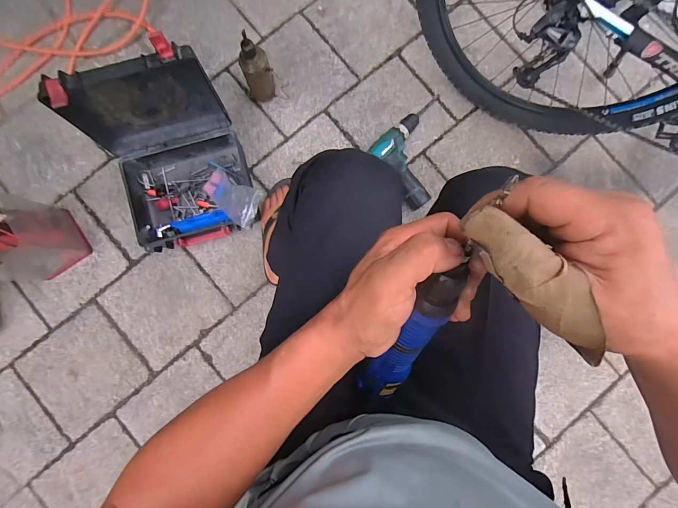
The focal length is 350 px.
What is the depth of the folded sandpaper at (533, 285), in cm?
19.9
